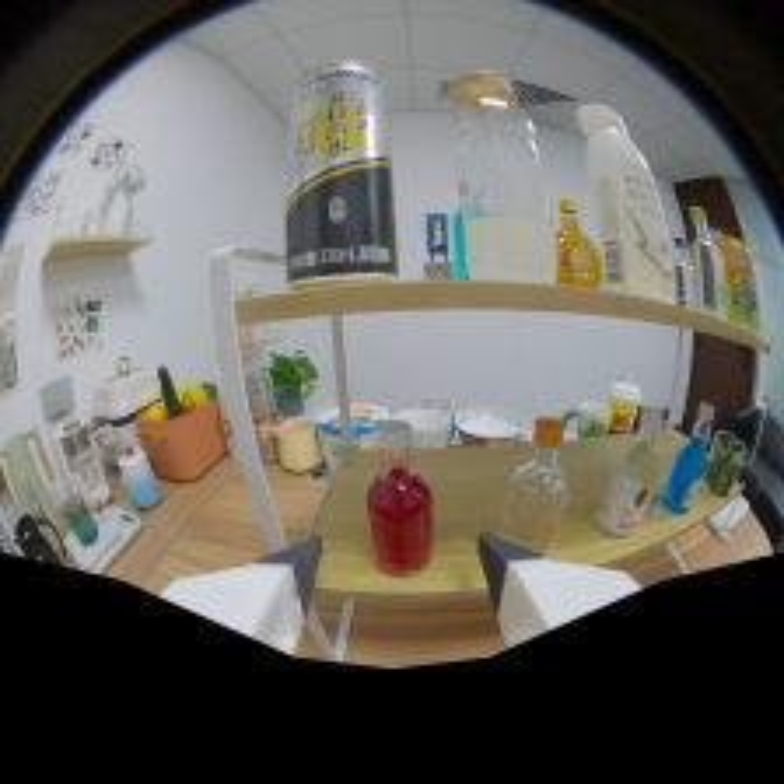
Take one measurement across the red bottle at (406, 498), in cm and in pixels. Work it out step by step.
True size ≈ 3.4 cm
Opposite edges: (369, 498), (432, 498)
Apparent size = 432 − 369 = 63 px
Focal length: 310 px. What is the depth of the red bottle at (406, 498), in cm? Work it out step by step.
Distance from the camera = focal length × true size / apparent size = 310 × 3.4 / 63 = 16.7 cm
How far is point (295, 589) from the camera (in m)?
0.091
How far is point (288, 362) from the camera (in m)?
1.313
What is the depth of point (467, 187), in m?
0.128
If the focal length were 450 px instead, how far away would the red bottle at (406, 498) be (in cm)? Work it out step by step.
Distance from the camera = focal length × true size / apparent size = 450 × 3.4 / 63 = 24.3 cm
